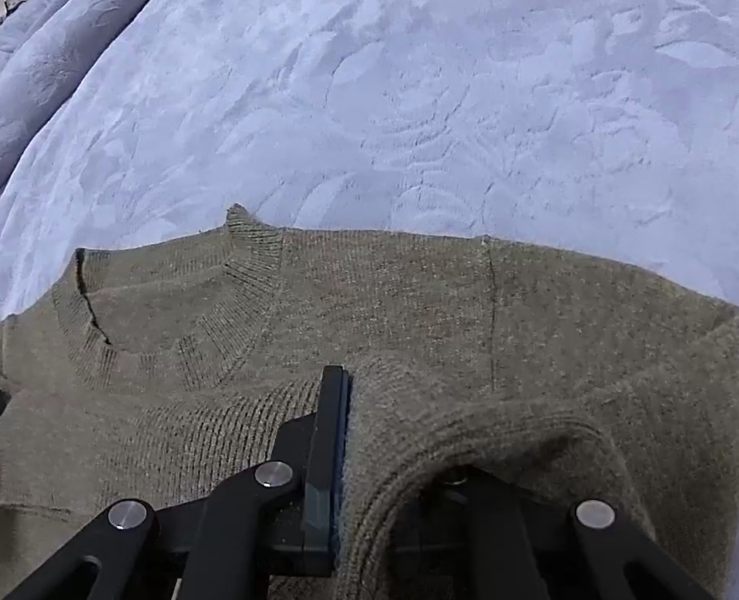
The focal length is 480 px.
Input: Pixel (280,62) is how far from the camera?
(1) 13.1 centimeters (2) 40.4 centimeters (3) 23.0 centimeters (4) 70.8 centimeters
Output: (3) 23.0 centimeters
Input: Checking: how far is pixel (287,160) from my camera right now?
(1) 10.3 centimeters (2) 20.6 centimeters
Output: (2) 20.6 centimeters
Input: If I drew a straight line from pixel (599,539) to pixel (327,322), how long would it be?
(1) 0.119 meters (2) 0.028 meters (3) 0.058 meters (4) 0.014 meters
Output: (1) 0.119 meters
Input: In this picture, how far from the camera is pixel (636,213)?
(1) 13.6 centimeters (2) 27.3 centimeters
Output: (1) 13.6 centimeters
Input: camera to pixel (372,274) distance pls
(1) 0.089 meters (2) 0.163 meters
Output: (2) 0.163 meters
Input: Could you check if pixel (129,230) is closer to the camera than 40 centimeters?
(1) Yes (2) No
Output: (1) Yes
